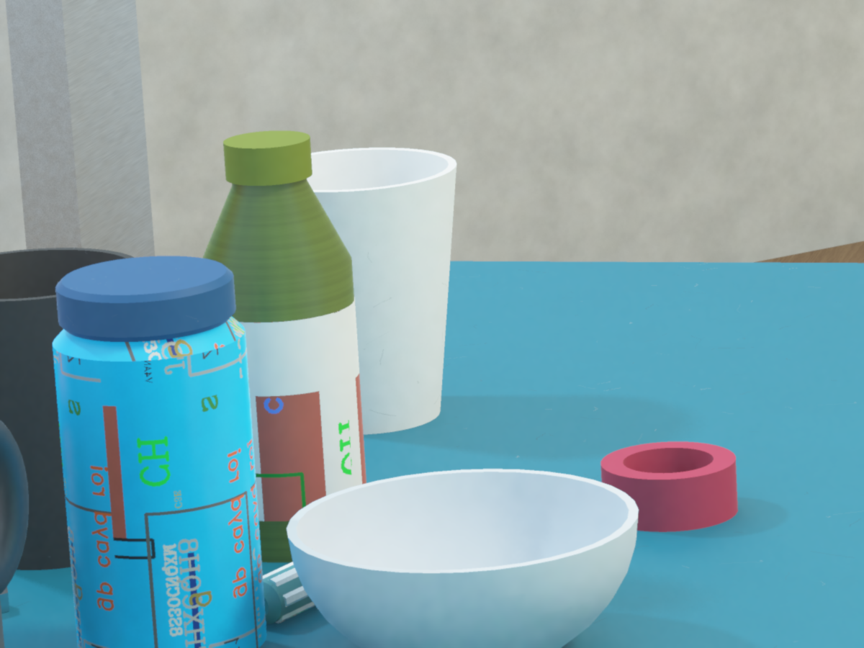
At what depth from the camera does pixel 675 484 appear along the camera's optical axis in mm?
1400

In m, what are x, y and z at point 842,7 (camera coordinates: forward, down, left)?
(4.592, -0.361, -0.468)

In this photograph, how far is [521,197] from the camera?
174.27 inches

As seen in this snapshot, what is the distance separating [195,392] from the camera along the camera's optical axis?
1.251m

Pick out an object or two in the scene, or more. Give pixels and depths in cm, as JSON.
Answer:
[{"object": "bowl", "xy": [463, 539], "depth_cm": 133.2}]

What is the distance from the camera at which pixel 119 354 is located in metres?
1.247

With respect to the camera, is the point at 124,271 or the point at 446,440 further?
the point at 446,440

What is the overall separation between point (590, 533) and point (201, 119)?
115.40 inches

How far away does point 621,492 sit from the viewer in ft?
4.264

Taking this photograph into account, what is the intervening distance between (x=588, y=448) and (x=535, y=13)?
9.531ft

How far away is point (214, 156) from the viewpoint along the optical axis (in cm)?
423.0

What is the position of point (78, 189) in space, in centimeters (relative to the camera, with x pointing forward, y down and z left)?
(362.2, -12.1, 31.7)

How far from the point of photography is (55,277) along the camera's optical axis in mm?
1441

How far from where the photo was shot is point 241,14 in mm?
4214

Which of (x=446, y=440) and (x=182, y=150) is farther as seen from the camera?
(x=182, y=150)

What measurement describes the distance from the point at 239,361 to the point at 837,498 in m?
0.268

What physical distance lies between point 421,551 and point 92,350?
14.5cm

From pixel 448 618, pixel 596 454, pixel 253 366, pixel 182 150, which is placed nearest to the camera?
pixel 448 618
